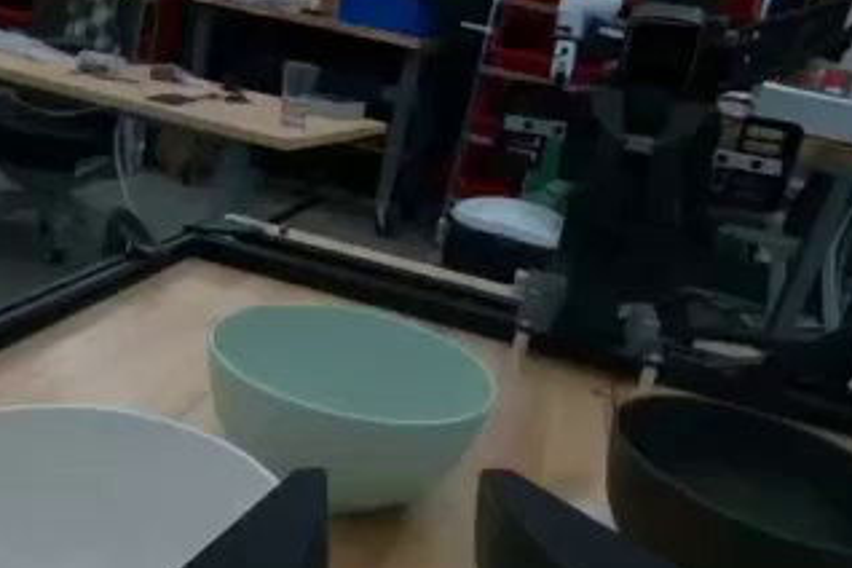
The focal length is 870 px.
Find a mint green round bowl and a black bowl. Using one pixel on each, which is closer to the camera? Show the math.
Mint green round bowl: at (322, 416), depth ≈ 38.4 cm
Black bowl: at (810, 510), depth ≈ 46.1 cm
Comparison: 38.4 < 46.1
Closer: mint green round bowl
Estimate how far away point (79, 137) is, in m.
3.23
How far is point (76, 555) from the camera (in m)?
0.35
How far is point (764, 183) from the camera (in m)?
0.54
